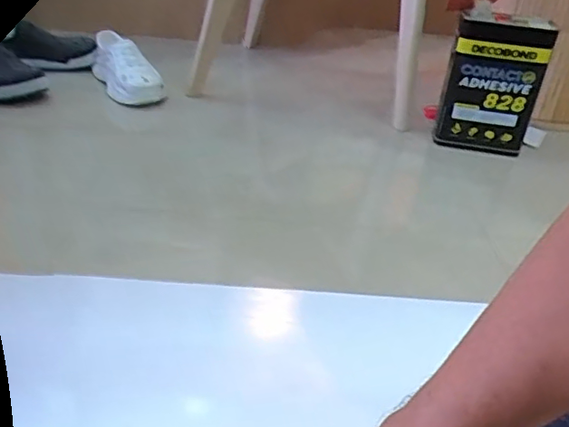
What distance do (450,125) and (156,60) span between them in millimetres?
798

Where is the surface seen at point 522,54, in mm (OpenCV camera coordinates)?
(418, -280, 998)

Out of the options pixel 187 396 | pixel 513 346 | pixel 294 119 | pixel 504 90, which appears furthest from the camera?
pixel 294 119

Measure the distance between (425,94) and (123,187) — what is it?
2.751ft

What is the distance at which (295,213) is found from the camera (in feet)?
4.375

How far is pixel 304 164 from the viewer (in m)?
1.239

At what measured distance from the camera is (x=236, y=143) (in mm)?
1224

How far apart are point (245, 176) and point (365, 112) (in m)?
0.306

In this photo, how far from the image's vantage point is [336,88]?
4.443ft

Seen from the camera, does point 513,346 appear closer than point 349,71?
Yes

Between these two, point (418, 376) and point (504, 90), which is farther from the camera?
point (504, 90)

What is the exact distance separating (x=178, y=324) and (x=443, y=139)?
0.667m

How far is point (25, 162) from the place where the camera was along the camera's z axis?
125.4 centimetres

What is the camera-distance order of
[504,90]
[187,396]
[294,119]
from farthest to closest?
[294,119] > [504,90] > [187,396]

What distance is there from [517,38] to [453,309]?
1.836ft

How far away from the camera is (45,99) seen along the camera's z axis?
44.23 inches

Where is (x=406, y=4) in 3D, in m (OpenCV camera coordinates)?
(0.221, -0.381, 1.031)

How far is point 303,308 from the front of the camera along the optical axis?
0.660m

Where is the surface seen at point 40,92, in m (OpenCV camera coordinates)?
(-0.478, -0.237, 1.110)

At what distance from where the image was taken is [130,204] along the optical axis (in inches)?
54.51

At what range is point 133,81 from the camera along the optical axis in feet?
3.597

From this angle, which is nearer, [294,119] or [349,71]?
[294,119]

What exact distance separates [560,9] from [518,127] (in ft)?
0.849
